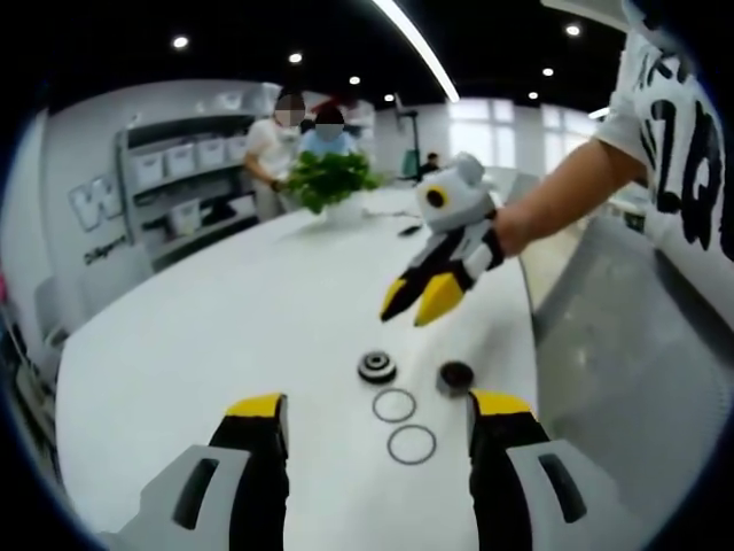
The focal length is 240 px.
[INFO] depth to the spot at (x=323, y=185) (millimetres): 787
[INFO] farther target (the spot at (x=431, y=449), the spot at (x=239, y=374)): spot at (x=239, y=374)
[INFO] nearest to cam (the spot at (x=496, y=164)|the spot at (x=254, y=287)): spot at (x=254, y=287)
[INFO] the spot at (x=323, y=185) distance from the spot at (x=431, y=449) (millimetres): 810
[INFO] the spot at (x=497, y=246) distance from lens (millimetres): 236
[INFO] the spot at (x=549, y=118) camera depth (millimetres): 2927
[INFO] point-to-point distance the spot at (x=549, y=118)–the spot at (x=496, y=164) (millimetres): 1628
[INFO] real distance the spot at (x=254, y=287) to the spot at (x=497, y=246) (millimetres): 494
